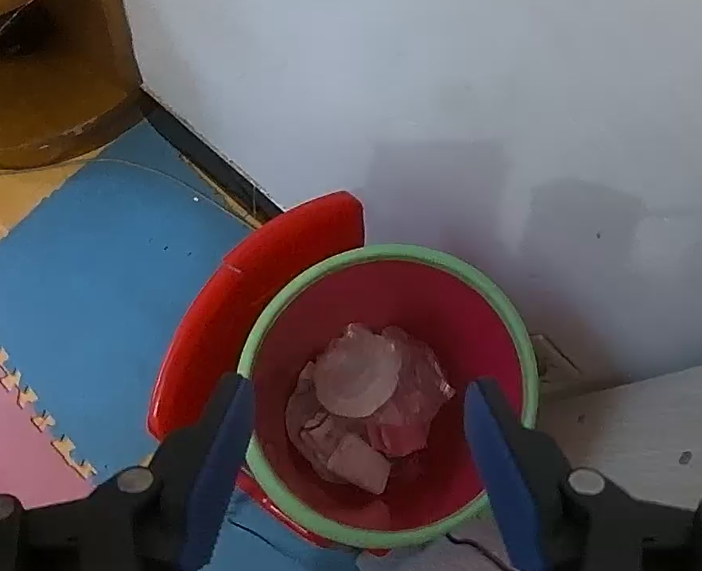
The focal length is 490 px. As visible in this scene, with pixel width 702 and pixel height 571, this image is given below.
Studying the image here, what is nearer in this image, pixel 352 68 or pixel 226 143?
pixel 352 68

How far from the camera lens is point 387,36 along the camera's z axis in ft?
1.238

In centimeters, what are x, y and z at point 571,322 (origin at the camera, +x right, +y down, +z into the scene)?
(24.6, 4.3, 50.6)

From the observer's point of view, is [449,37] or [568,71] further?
[449,37]

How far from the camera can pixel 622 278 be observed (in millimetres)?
402

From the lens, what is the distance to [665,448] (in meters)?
0.331

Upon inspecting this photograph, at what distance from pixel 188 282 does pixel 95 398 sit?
0.903 ft

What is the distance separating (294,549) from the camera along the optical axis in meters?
0.763

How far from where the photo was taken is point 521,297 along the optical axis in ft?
1.760

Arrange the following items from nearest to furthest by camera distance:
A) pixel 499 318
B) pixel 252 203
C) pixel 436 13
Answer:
pixel 436 13, pixel 499 318, pixel 252 203

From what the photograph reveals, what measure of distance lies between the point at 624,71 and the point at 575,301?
27.1cm

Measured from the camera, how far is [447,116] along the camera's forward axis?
40.6 cm

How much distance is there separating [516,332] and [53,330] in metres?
0.794

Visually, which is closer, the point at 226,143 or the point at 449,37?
the point at 449,37

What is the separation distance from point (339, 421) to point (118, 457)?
18.47 inches

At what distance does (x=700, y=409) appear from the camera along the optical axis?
1.053 feet

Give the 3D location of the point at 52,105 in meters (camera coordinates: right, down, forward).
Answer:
(-0.596, -0.349, 0.789)

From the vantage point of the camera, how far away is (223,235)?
89.4 centimetres

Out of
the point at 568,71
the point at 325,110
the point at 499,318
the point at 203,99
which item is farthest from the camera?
the point at 203,99

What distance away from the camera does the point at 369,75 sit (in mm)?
432

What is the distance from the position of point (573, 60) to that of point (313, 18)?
9.96 inches

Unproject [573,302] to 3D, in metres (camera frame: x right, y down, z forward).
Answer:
(0.235, 0.020, 0.479)

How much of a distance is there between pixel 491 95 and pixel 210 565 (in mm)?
820
